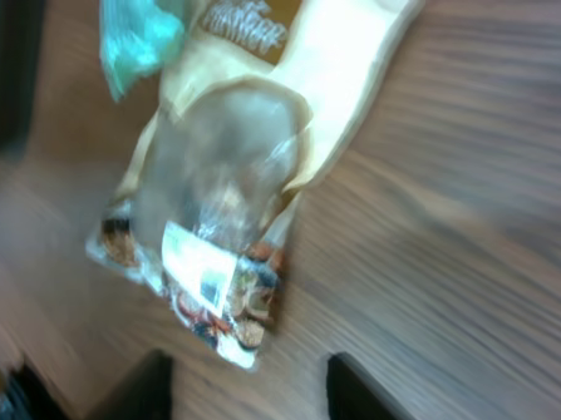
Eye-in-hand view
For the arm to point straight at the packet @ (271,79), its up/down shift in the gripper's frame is 5.3 cm up.
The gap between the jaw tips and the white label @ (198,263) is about 13.4 cm.
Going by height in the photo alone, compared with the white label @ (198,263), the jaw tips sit lower.
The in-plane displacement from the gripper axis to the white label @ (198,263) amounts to 3.5 cm left and 4.2 cm down.
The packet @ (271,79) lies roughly 14.8 cm from the fingertips.
